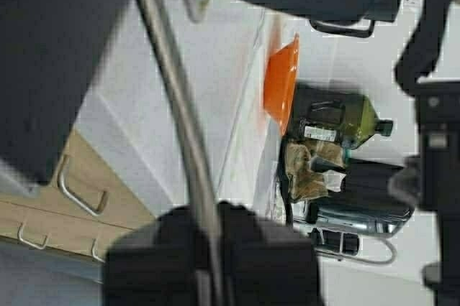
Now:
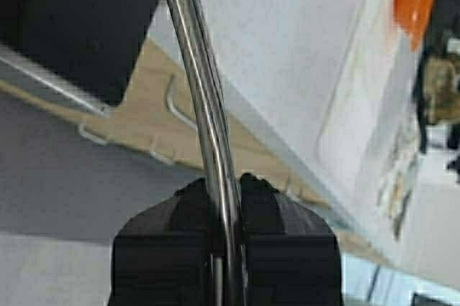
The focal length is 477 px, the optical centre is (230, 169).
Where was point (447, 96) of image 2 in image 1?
[305, 176]
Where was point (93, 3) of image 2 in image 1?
[35, 82]
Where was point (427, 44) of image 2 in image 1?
[286, 130]
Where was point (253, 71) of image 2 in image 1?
[162, 152]
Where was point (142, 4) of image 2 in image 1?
[77, 86]
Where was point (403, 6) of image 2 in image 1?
[270, 99]
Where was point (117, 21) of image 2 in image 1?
[54, 101]
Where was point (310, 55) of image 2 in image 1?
[205, 138]
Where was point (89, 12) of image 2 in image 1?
[31, 91]
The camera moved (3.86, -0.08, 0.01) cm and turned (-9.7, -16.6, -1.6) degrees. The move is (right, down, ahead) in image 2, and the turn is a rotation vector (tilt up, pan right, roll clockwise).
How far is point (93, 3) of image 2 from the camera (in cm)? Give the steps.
Same point in image 1: (35, 82)
Lens distortion: small
Corrected for the turn = (35, 82) rotated by (9.7, 16.6, 1.6) degrees = (182, 1)
Disparity in x = 182 - 93 = 89 px
Pixels from centre = 182 - 230 = -48 px
Depth = (focal length * move right - pixels from centre * move ahead) / disparity = (477 * 3.86 - (-48) * 0.01) / 89 = (1841.22 - (-0.48)) / 89 = 1841.7 / 89 = 20.7 cm
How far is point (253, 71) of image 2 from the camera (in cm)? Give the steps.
Same point in image 1: (162, 152)
Lens distortion: small
Corrected for the turn = (162, 152) rotated by (9.7, 16.6, 1.6) degrees = (303, 69)
Disparity in x = 303 - 253 = 50 px
Pixels from centre = 303 - 230 = 73 px
Depth = (focal length * move right - pixels from centre * move ahead) / disparity = (477 * 3.86 - 73 * 0.01) / 50 = (1841.22 - 0.73) / 50 = 1840.49 / 50 = 36.8 cm
